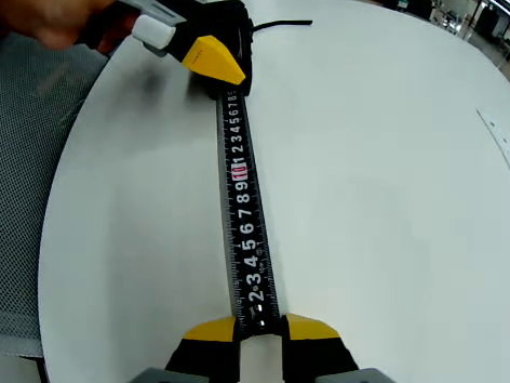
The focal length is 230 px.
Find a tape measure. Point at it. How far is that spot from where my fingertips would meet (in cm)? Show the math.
Where the fingertips would meet: pixel (268, 313), depth ≈ 12.5 cm
Tape measure: pixel (253, 290), depth ≈ 11.4 cm
Ahead = object depth − fingertip depth = 11.4 − 12.5 = -1.1 cm
Right of the fingertips ≈ -0.8 cm
Down from the fingertips ≈ -1.9 cm
Distance = √(ahead² + right² + down²) = √((-1.1)² + (-0.8)² + (-1.9)²) = 2.3 cm
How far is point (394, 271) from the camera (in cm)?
13.0
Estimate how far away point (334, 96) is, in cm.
19.2
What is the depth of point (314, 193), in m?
0.152
